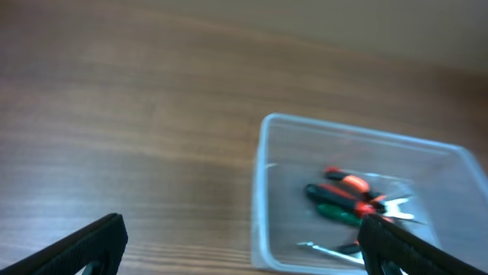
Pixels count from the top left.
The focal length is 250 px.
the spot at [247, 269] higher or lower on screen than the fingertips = lower
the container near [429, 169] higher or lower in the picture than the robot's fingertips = higher
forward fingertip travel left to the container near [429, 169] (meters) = 0.268
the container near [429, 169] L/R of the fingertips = right
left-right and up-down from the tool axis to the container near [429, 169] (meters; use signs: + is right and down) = 0.303, 0.150
